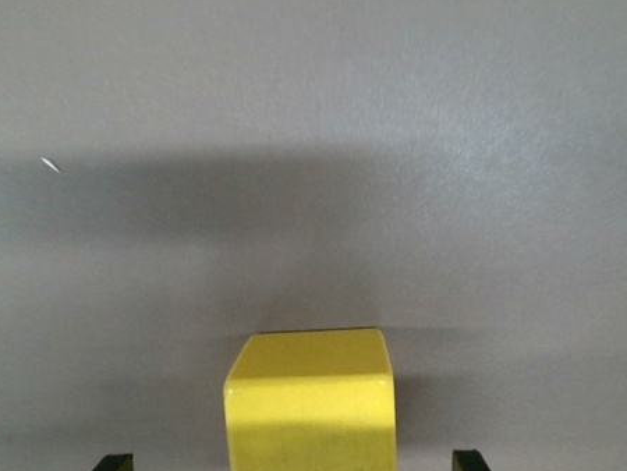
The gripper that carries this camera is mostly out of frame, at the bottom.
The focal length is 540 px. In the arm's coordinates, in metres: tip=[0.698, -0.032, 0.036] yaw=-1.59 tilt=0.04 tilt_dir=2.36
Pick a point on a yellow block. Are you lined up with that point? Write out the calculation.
Yellow block: pixel (311, 434)
Spot straight below the gripper: (293, 461)
Offset right in the image ~ 0.006 m
Offset up in the image ~ 0.011 m
Image right, in the arm's axes = (cos(yaw), sin(yaw)) = (cos(-1.59), sin(-1.59)) = (-0.019, -1.000)
Image up, in the arm's axes = (-sin(yaw), cos(yaw)) = (1.000, -0.019)
Move = offset right * image right + offset up * image up = 0.006 * (-0.019, -1.000) + 0.011 * (1.000, -0.019) = (0.011, -0.006) m
Target = tip + move = (0.698, -0.032) + (0.011, -0.006) = (0.709, -0.038) m
Distance to move = sqrt(0.011**2 + (-0.006)**2) = 0.013 m
Lined up (within 0.02 m)? 0.013 < 0.02, so yes
